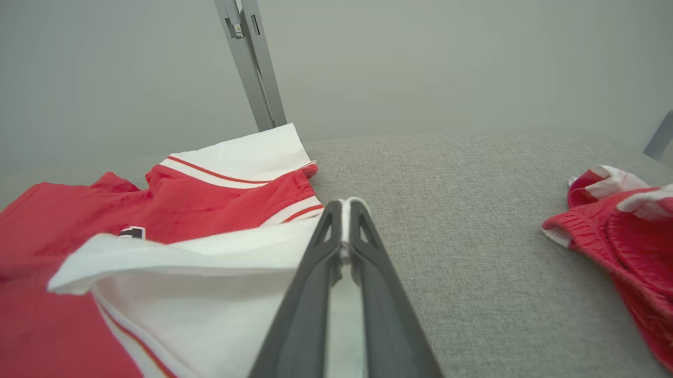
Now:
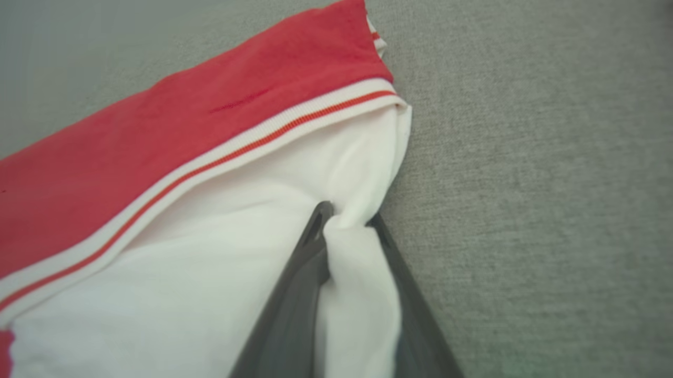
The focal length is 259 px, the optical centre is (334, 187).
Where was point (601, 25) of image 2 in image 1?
[491, 248]
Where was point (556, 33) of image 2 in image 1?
[459, 251]
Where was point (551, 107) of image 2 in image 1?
[448, 320]
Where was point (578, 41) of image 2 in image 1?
[473, 260]
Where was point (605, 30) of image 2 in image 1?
[493, 252]
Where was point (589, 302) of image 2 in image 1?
out of view
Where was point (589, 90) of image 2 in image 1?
[475, 307]
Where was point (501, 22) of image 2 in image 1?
[424, 234]
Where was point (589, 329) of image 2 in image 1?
out of view
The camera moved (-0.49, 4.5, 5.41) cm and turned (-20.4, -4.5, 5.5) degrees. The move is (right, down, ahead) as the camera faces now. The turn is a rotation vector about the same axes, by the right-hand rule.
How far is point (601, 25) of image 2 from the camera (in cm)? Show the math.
Same point in image 1: (491, 248)
Lens distortion: too large to triangulate
Depth ≈ 11.2 cm
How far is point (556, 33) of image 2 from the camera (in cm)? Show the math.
Same point in image 1: (459, 251)
Lens distortion: too large to triangulate
Depth ≈ 11.6 cm
